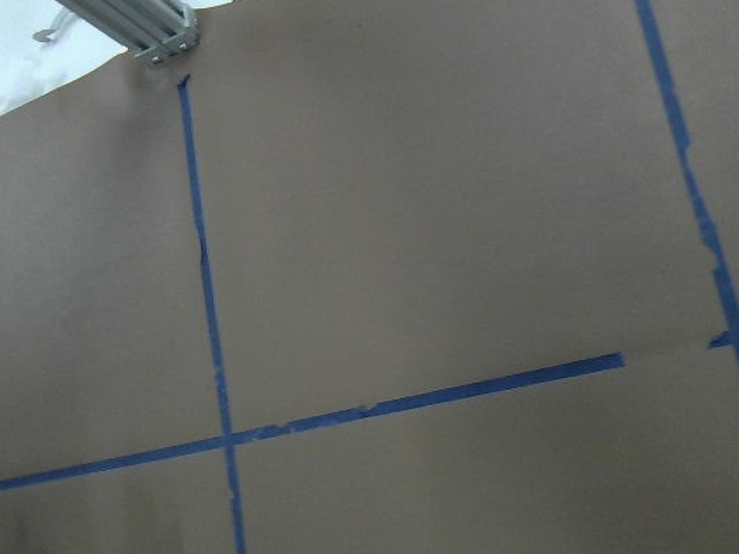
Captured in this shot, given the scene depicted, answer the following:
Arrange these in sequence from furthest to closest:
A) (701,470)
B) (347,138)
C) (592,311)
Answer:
(347,138), (592,311), (701,470)

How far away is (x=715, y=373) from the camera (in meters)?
0.42

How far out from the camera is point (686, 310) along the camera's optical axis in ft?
1.42

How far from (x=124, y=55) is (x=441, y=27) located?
0.34 m

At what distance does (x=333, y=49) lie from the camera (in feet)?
1.89

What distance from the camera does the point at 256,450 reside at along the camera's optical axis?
0.54 m

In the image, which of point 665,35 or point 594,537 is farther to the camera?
point 665,35

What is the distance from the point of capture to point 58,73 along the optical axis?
2.797 ft

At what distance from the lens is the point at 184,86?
63.6cm

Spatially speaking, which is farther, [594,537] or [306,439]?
[306,439]

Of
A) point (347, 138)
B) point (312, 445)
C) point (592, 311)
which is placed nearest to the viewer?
point (592, 311)

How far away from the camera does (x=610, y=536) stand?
0.43 metres

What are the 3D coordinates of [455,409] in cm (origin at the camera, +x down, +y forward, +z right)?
(9.9, 48.1, 6.4)

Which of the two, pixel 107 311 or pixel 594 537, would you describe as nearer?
pixel 594 537

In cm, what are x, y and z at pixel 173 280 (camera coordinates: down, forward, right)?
(0.3, 60.4, -18.2)

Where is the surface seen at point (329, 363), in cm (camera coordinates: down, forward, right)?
(7.1, 52.8, -3.3)

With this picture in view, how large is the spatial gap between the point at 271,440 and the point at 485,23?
0.38 meters

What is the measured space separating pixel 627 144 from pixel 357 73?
231mm

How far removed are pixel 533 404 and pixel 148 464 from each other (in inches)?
13.64

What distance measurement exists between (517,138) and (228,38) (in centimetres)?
30.3

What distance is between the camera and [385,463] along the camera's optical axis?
495 millimetres

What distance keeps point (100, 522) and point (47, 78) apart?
584 millimetres

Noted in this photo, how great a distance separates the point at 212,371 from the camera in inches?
22.46
